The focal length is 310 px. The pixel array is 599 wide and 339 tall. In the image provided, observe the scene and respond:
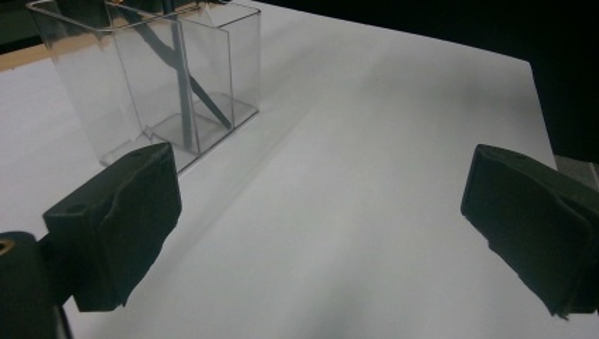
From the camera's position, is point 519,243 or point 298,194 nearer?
point 519,243

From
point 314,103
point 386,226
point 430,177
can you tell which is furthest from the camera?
point 314,103

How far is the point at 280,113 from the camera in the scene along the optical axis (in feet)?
0.93

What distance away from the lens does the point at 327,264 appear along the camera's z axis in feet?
0.55

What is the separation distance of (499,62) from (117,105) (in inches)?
19.45

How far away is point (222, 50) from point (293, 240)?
0.13 metres

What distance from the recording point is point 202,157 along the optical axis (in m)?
0.23

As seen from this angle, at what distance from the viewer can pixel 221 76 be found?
0.694 feet

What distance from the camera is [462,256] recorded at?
0.18 m

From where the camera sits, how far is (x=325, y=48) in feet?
1.39

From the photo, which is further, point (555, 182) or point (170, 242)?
point (170, 242)

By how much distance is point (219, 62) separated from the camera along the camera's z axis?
8.08 inches

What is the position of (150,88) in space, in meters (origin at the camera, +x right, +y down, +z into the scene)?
(-0.079, -0.043, 0.163)

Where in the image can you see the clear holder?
(177, 85)

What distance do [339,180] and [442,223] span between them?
2.88 inches

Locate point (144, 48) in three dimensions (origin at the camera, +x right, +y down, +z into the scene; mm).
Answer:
(-76, -60, 151)

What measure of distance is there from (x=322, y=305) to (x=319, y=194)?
0.08 metres

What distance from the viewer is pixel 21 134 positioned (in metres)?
0.23
